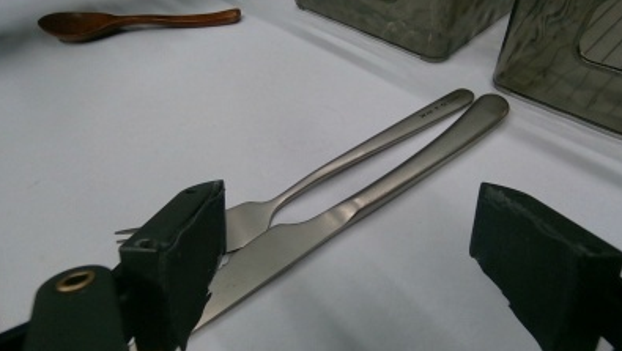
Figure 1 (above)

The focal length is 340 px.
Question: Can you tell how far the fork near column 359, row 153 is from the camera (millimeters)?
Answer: Approx. 177mm.

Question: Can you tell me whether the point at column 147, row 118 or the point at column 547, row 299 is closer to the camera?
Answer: The point at column 547, row 299.

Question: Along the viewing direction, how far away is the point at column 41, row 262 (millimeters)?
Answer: Approx. 164mm.

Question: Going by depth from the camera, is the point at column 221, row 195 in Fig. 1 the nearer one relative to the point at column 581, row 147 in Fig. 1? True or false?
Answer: True.

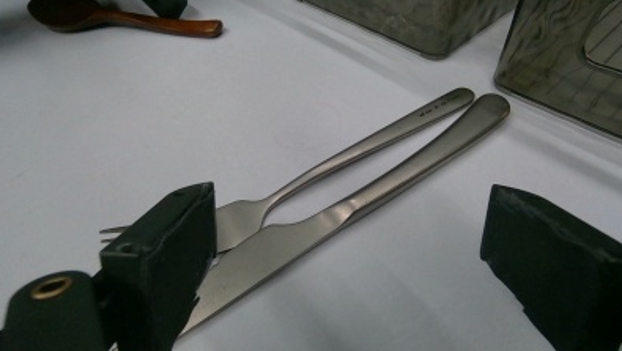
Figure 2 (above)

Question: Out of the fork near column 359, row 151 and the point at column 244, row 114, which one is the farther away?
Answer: The point at column 244, row 114.

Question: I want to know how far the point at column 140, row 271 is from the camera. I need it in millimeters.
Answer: Approx. 61mm.

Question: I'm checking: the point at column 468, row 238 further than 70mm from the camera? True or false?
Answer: True.

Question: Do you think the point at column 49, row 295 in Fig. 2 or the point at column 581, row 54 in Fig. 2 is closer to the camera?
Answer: The point at column 49, row 295 in Fig. 2.

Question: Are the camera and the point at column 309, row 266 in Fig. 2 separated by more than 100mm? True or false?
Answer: True.

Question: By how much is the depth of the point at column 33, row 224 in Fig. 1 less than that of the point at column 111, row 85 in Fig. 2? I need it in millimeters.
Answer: 60mm.

